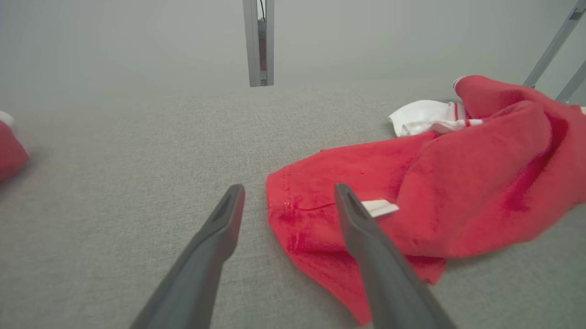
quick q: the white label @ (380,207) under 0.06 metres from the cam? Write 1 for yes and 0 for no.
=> 0
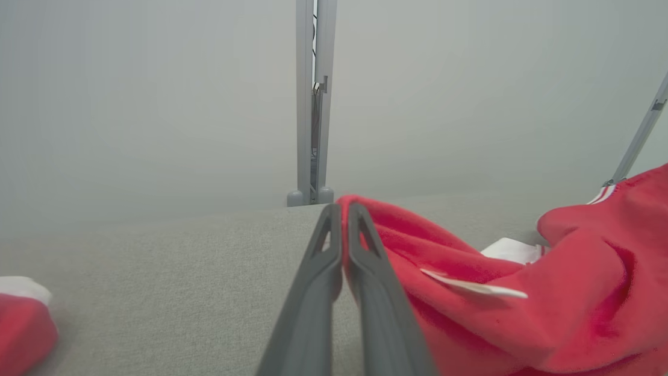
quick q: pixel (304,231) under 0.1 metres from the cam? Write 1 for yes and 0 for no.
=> 0
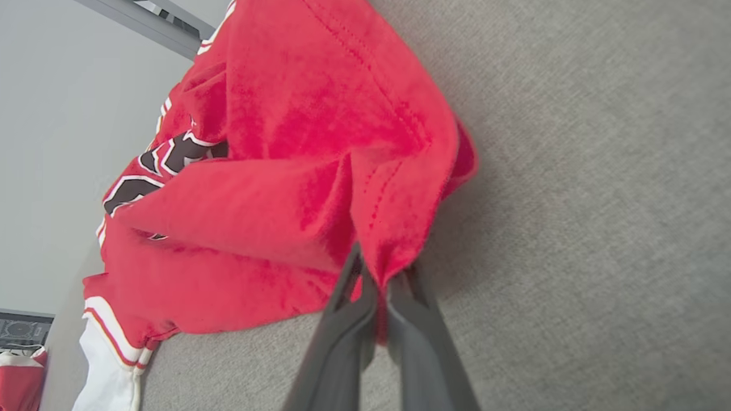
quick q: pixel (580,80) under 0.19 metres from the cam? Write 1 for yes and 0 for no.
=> 1
